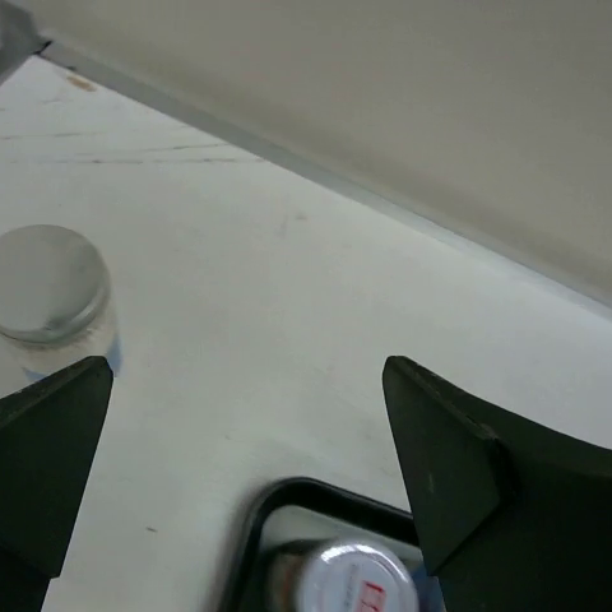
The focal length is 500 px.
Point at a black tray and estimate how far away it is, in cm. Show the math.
Pixel: (297, 509)
Edge pixels: (234, 555), (401, 510)
Size in pixels = √((401 − 234)² + (555 − 510)²) = 173 px
Actual size ≈ 11.7 cm
Depth = focal length × actual size ÷ size in pixels = 500 × 11.7 ÷ 173 = 33.8 cm
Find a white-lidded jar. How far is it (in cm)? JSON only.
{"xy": [38, 281], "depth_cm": 22.3}
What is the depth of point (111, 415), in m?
0.350
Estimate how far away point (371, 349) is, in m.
0.413
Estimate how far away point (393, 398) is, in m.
0.140
